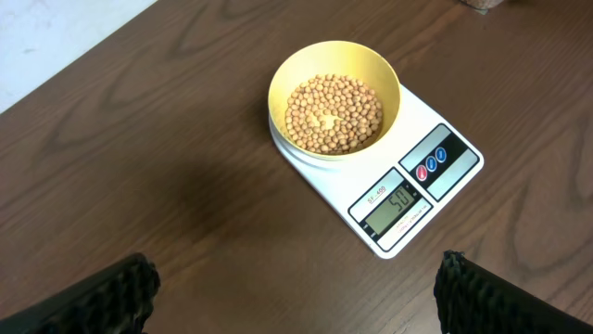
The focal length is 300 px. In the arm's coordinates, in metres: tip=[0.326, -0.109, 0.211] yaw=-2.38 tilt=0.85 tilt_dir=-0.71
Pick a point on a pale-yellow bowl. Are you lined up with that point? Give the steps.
Pale-yellow bowl: pixel (334, 98)
Spot straight below the gripper: (319, 284)
Gap right in the picture ≈ 0.020 m
Gap up in the picture ≈ 0.179 m
Picture right, in the arm's axes = (cos(yaw), sin(yaw)) = (cos(-2.38), sin(-2.38)) = (-0.724, -0.690)
Picture up, in the arm's axes = (-sin(yaw), cos(yaw)) = (0.690, -0.724)
Move = gap right × picture right + gap up × picture up = 0.020 × (-0.724, -0.690) + 0.179 × (0.690, -0.724) = (0.109, -0.143) m
Target = tip + move = (0.326, -0.109) + (0.109, -0.143) = (0.435, -0.252) m
Length of the move = √(0.109² + (-0.143)²) = 0.180 m
Lined up (within 0.02 m)? 0.180 ≥ 0.02, so no
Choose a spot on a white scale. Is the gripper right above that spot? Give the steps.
White scale: pixel (422, 189)
Spot straight below the gripper: (319, 284)
Gap right in the picture ≈ 0.105 m
Gap up in the picture ≈ 0.089 m
Picture right, in the arm's axes = (cos(yaw), sin(yaw)) = (cos(-2.38), sin(-2.38)) = (-0.724, -0.690)
Picture up, in the arm's axes = (-sin(yaw), cos(yaw)) = (0.690, -0.724)
Move = gap right × picture right + gap up × picture up = 0.105 × (-0.724, -0.690) + 0.089 × (0.690, -0.724) = (-0.015, -0.137) m
Target = tip + move = (0.326, -0.109) + (-0.015, -0.137) = (0.311, -0.246) m
Length of the move = √((-0.015)² + (-0.137)²) = 0.138 m
Lined up (within 0.02 m)? 0.138 ≥ 0.02, so no
